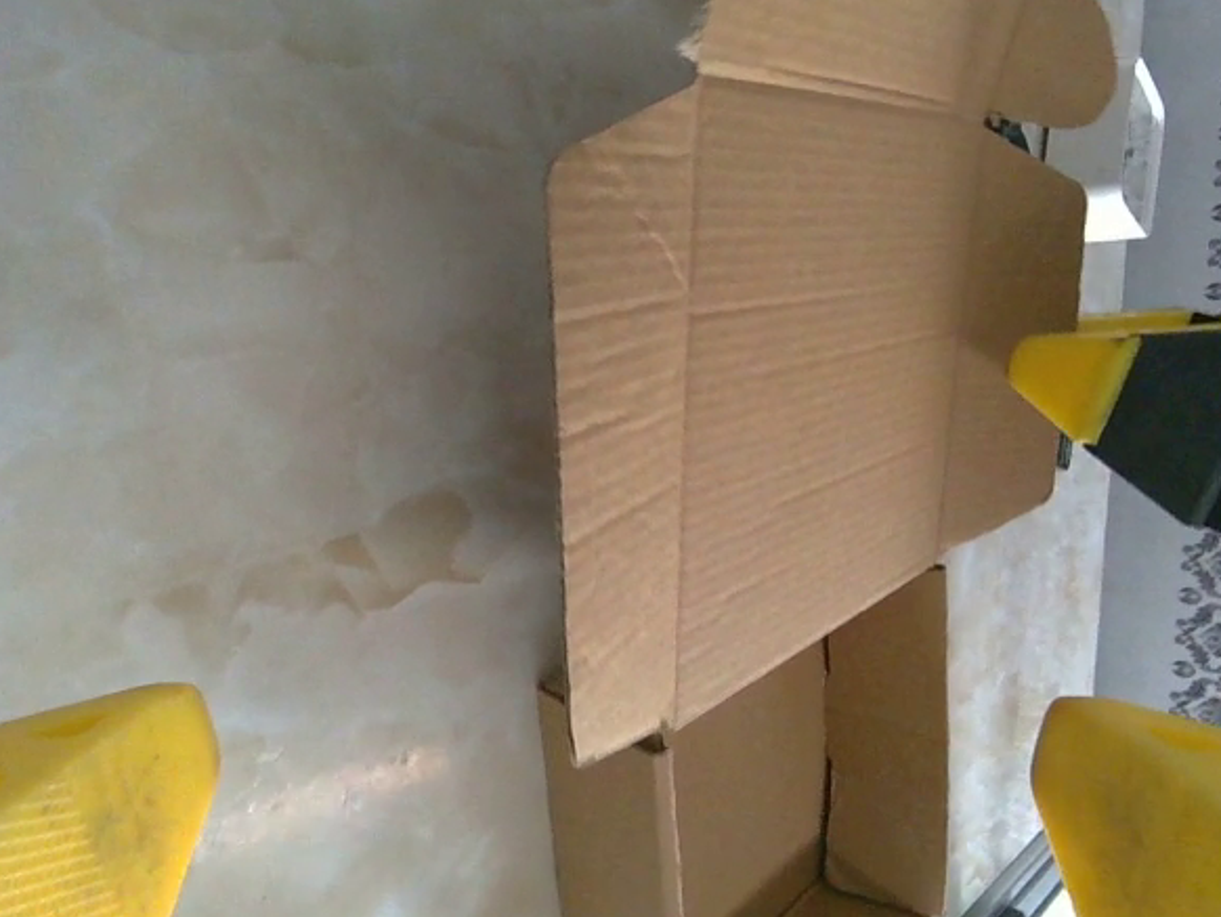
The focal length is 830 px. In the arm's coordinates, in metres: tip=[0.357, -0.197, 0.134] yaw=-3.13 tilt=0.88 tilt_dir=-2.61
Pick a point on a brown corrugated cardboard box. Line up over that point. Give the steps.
Brown corrugated cardboard box: pixel (806, 263)
Where the gripper would land: (224, 567)
Error right in the picture ≈ 0.112 m
Error up in the picture ≈ 0.069 m
Picture right, in the arm's axes = (cos(yaw), sin(yaw)) = (cos(-3.13), sin(-3.13)) = (-1.000, -0.012)
Picture up, in the arm's axes = (-sin(yaw), cos(yaw)) = (0.012, -1.000)
Move = error right · picture right + error up · picture up = 0.112 · (-1.000, -0.012) + 0.069 · (0.012, -1.000) = (-0.111, -0.070) m
Goal = tip + move = (0.357, -0.197) + (-0.111, -0.070) = (0.246, -0.267) m
Distance to move = √((-0.111)² + (-0.070)²) = 0.131 m
Lined up already (within 0.02 m)? 0.131 ≥ 0.02, so no
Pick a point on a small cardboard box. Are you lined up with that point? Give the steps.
Small cardboard box: pixel (791, 808)
Where the gripper would land: (224, 567)
Error right in the picture ≈ 0.218 m
Error up in the picture ≈ -0.135 m
Picture right, in the arm's axes = (cos(yaw), sin(yaw)) = (cos(-3.13), sin(-3.13)) = (-1.000, -0.012)
Picture up, in the arm's axes = (-sin(yaw), cos(yaw)) = (0.012, -1.000)
Move = error right · picture right + error up · picture up = 0.218 · (-1.000, -0.012) + (-0.135) · (0.012, -1.000) = (-0.220, 0.132) m
Goal = tip + move = (0.357, -0.197) + (-0.220, 0.132) = (0.137, -0.065) m
Distance to move = √((-0.220)² + 0.132²) = 0.257 m
Lined up (within 0.02 m)? 0.257 ≥ 0.02, so no
